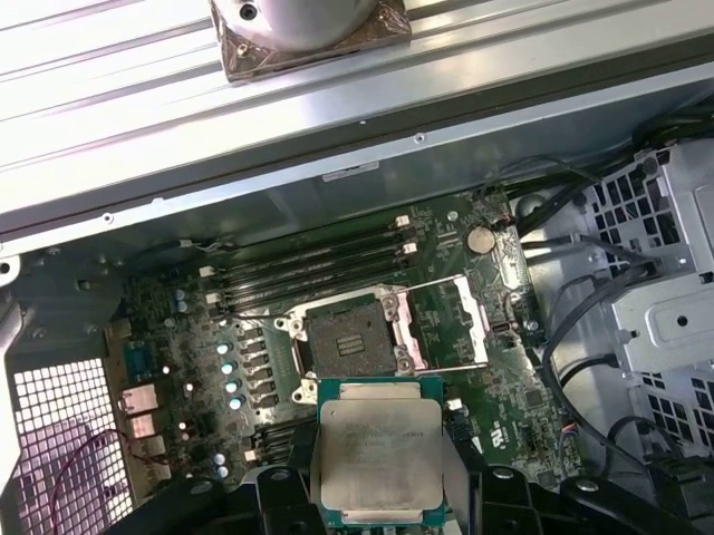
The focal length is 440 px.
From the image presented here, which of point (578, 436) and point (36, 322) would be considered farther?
point (578, 436)

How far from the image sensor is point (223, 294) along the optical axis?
323mm

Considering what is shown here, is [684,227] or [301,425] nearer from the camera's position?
[684,227]

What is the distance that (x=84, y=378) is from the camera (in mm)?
274

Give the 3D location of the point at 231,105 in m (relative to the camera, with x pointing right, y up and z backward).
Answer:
(-0.103, 0.140, -0.369)

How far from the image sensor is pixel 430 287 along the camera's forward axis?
1.087 ft

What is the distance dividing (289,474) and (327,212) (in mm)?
214

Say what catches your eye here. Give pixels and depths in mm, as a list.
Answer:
- cpu cover (446, 323): 329 mm

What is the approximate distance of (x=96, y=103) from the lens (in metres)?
0.366

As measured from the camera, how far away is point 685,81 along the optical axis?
7.36 inches

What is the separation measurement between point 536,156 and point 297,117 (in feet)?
0.629

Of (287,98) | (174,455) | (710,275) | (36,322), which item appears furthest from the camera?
(287,98)

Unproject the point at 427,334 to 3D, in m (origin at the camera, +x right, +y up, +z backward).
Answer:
(0.055, -0.046, -0.329)

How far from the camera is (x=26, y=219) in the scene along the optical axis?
189 mm

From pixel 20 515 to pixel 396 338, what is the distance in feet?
0.752

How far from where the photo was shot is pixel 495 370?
0.326 metres

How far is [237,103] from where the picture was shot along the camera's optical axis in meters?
0.369

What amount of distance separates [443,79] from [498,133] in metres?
0.193
